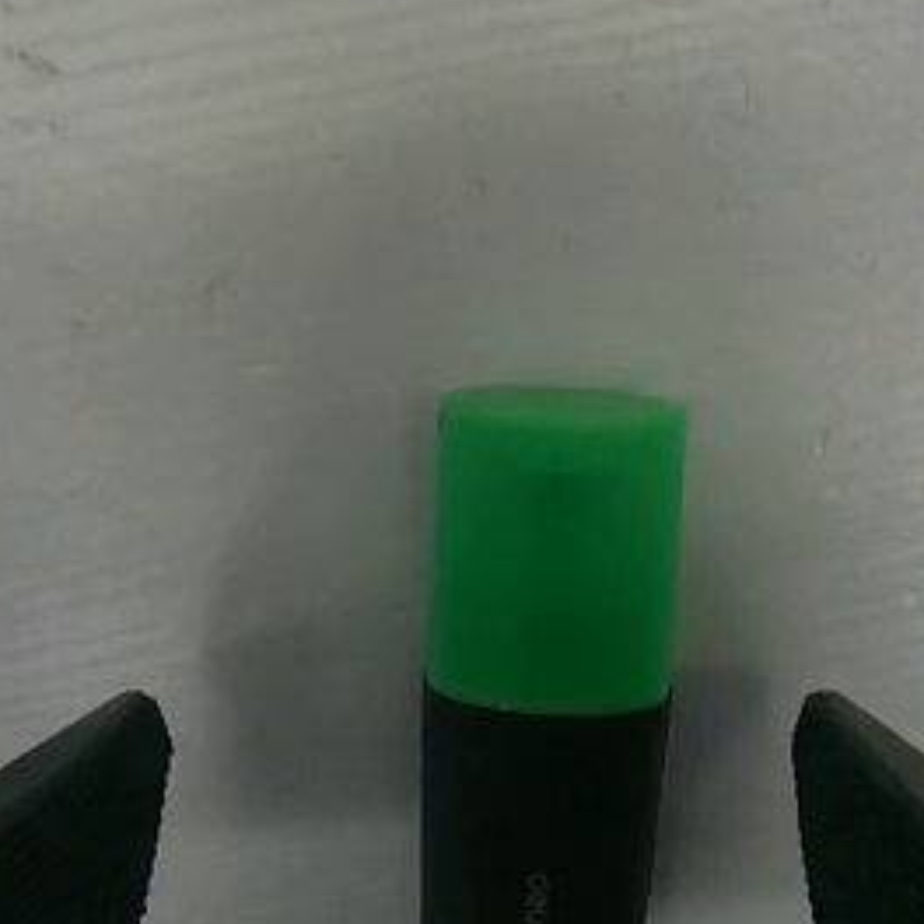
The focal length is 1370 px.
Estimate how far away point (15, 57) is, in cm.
14.2
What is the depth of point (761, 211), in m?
0.145
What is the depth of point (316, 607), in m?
0.159
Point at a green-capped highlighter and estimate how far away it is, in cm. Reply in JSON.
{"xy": [561, 481], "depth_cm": 13.9}
